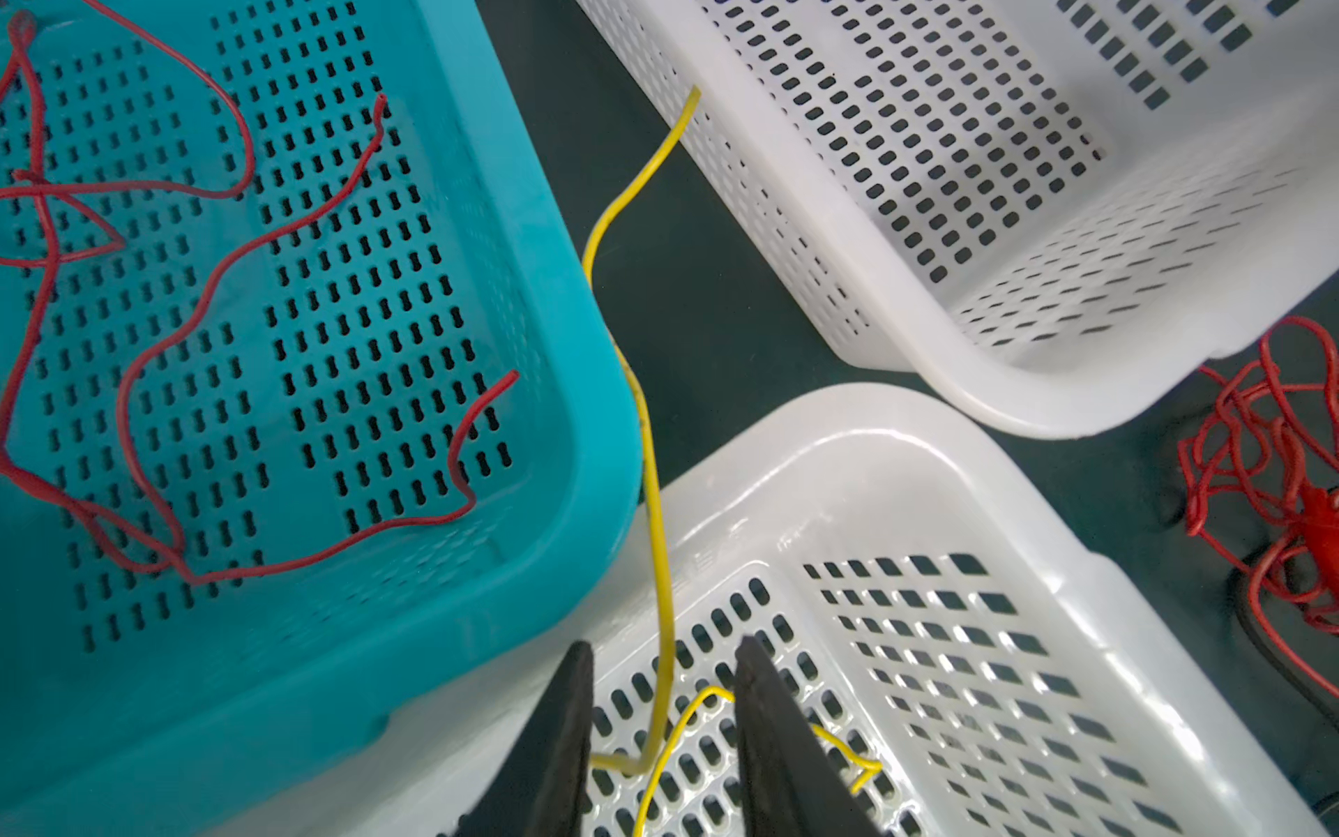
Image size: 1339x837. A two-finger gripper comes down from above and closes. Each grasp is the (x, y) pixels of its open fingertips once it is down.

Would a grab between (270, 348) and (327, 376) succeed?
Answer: No

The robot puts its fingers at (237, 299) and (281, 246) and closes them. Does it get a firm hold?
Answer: No

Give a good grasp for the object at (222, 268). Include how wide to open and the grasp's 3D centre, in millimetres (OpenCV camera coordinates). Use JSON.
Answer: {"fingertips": [[195, 267], [296, 311]], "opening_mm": 49, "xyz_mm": [-177, -45, 200]}

